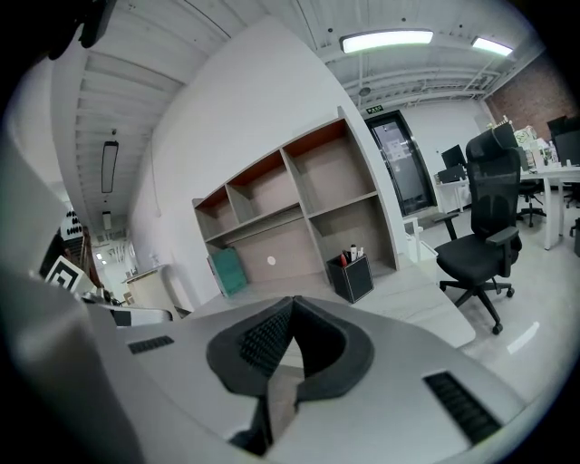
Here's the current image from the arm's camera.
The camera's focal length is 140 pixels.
Q: Give me the depth of point (168, 221). (in m) Return JSON.
A: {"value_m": 1.123}
Q: Compute the depth of point (411, 156) in camera coordinates. (in m) Return JSON.
A: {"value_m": 2.280}
Q: distance from camera to point (294, 175) (m)? Return JSON.
A: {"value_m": 0.492}
Q: Point (380, 175) — depth (m)? Return JSON.
A: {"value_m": 0.463}
Q: camera to point (206, 294) distance pls
(in m) Return JSON.
A: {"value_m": 1.061}
